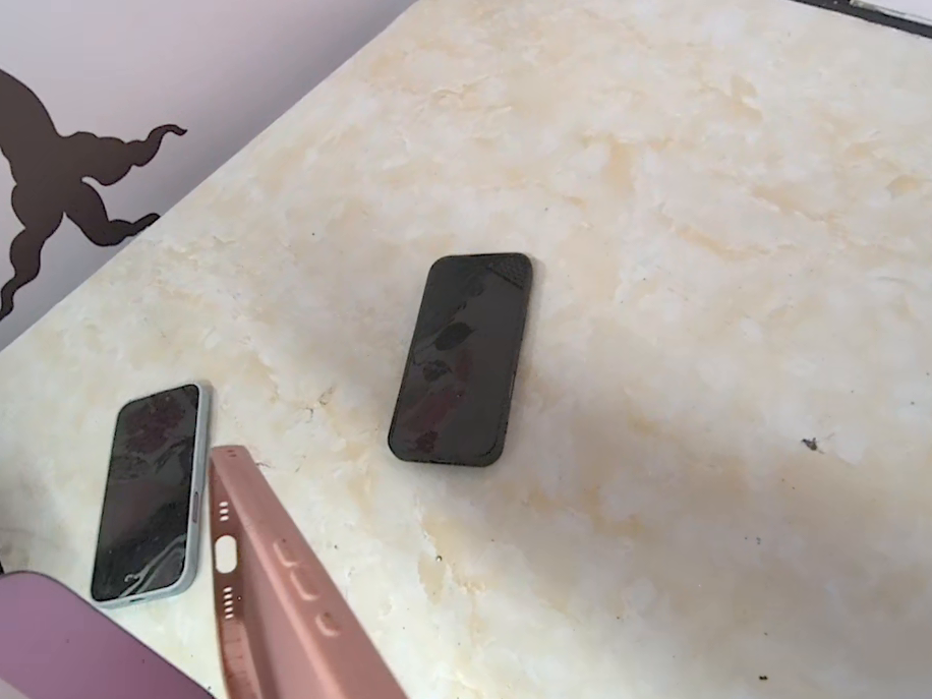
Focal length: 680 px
Farther one, the empty pink phone case or the light-edged phone at (146, 494)?
1. the empty pink phone case
2. the light-edged phone
=> 2. the light-edged phone
With the gripper opened to 6 inches, will the black phone at (465, 357) fit between the fingers?
1. No
2. Yes
=> 2. Yes
From this vantage point, how far off is the black phone at (465, 357)?
1. 5.6 inches
2. 17.5 inches
3. 30.8 inches
4. 9.9 inches
=> 2. 17.5 inches
